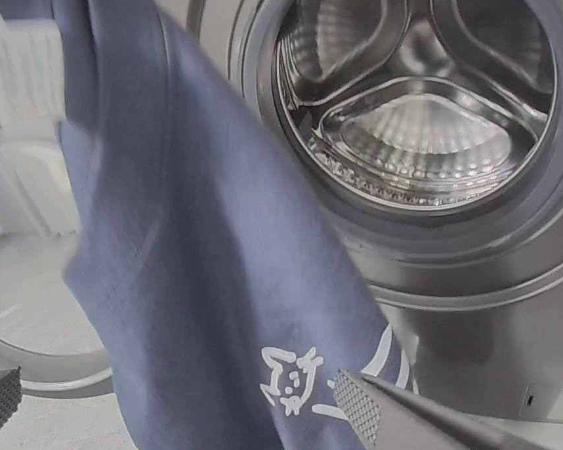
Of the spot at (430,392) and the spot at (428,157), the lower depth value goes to the spot at (430,392).
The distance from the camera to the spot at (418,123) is 58 cm.
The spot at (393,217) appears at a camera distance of 43 cm.
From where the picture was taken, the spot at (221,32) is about 33 cm away.
